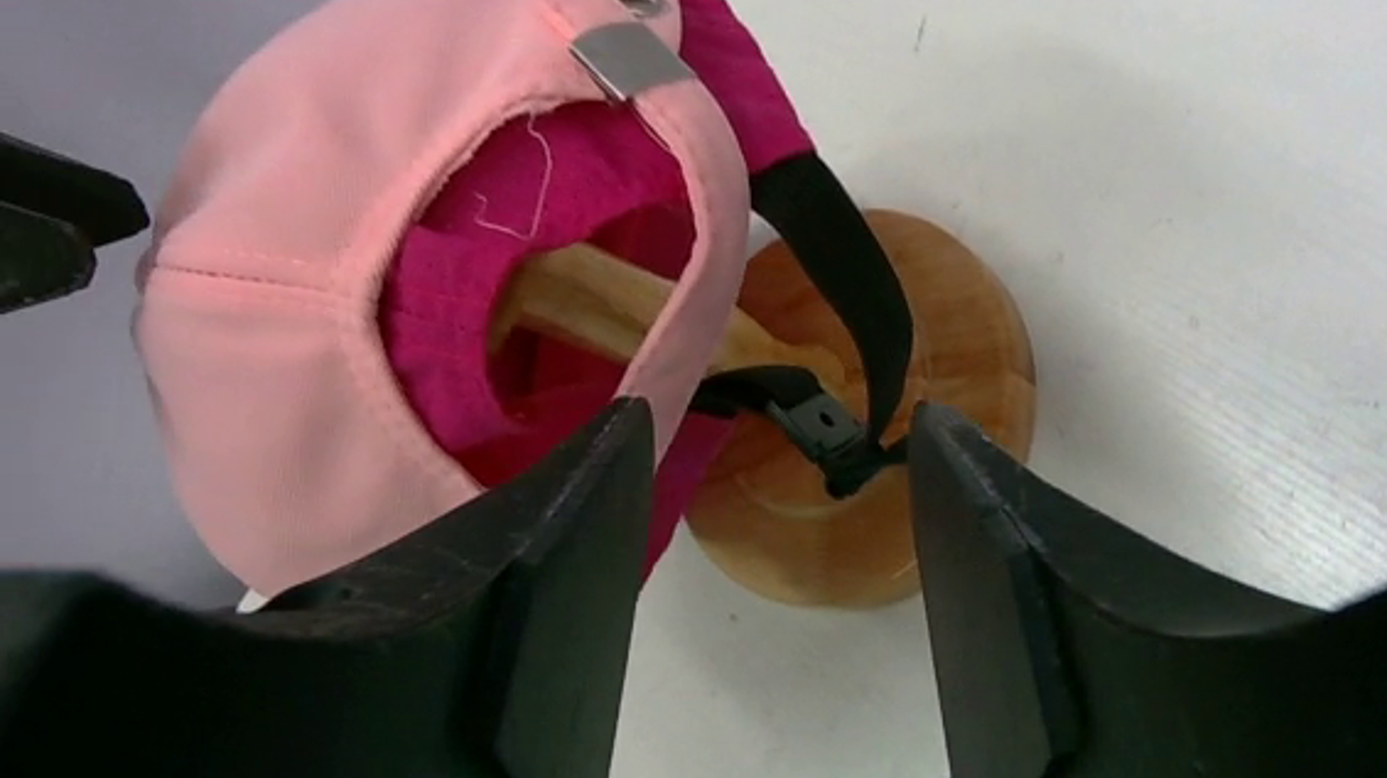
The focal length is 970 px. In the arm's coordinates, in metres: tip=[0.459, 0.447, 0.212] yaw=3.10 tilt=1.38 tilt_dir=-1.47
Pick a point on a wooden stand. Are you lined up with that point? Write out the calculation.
Wooden stand: at (799, 546)
Going straight down, the gripper lands at: (1149, 582)
Error right in the image ≈ -0.114 m
Error up in the image ≈ 0.021 m
Image right, in the arm's axes = (cos(yaw), sin(yaw)) = (cos(3.10), sin(3.10)) = (-0.999, 0.042)
Image up, in the arm's axes = (-sin(yaw), cos(yaw)) = (-0.042, -0.999)
Move = error right × image right + error up × image up = -0.114 × (-0.999, 0.042) + 0.021 × (-0.042, -0.999) = (0.113, -0.026) m
Goal = tip + move = (0.459, 0.447) + (0.113, -0.026) = (0.572, 0.421) m
Length of the move = √(0.113² + (-0.026)²) = 0.116 m
Lined up (within 0.02 m)? 0.116 ≥ 0.02, so no
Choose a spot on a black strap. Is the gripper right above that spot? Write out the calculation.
Black strap: at (799, 195)
Going straight down, the gripper lands at: (1149, 582)
Error right in the image ≈ -0.012 m
Error up in the image ≈ 0.057 m
Image right, in the arm's axes = (cos(yaw), sin(yaw)) = (cos(3.10), sin(3.10)) = (-0.999, 0.042)
Image up, in the arm's axes = (-sin(yaw), cos(yaw)) = (-0.042, -0.999)
Move = error right × image right + error up × image up = -0.012 × (-0.999, 0.042) + 0.057 × (-0.042, -0.999) = (0.010, -0.057) m
Goal = tip + move = (0.459, 0.447) + (0.010, -0.057) = (0.469, 0.390) m
Length of the move = √(0.010² + (-0.057)²) = 0.058 m
Lined up (within 0.02 m)? 0.058 ≥ 0.02, so no
